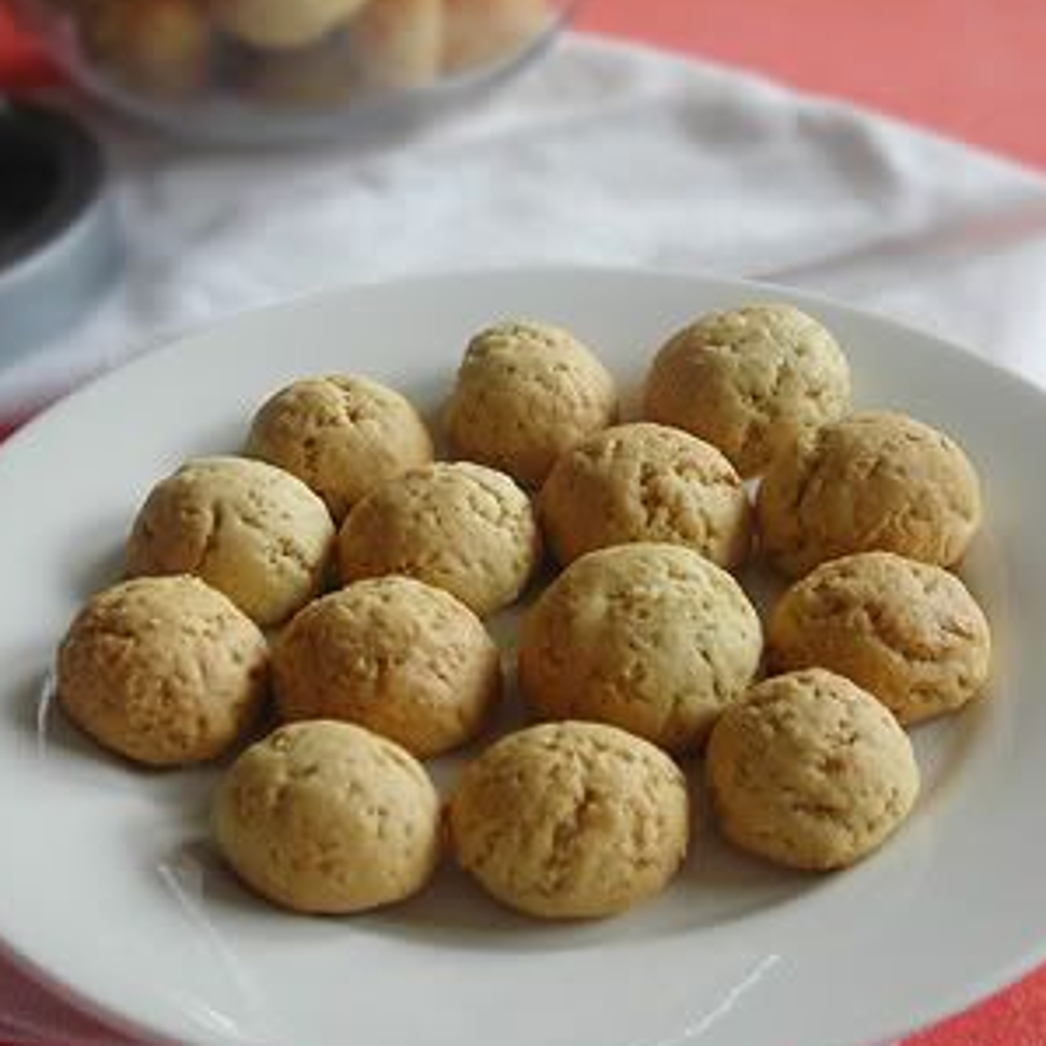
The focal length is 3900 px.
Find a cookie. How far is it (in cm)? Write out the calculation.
Location: (571, 820)
Edge pixels: (449, 820), (687, 820)
Apparent span = 687 - 449 = 238 px
Actual span ~ 3.5 cm
Distance = focal length * actual span / apparent span = 3900 * 3.5 / 238 = 57.4 cm
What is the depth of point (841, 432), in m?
0.65
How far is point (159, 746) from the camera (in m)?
0.60
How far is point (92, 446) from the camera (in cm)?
68.7
